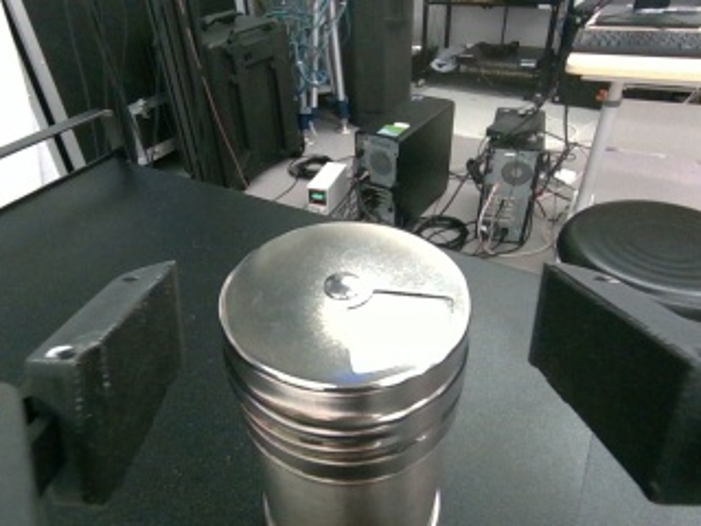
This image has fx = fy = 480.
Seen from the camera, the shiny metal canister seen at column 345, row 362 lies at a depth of 7 centimetres.
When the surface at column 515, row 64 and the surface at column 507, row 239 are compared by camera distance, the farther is the surface at column 515, row 64.
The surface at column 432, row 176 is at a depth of 173 centimetres.
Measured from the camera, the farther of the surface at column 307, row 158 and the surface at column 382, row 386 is the surface at column 307, row 158.
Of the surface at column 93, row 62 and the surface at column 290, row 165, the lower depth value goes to the surface at column 93, row 62.
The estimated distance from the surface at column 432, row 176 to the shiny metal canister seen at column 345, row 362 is 172 centimetres.
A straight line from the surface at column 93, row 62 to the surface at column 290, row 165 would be 86 centimetres long.
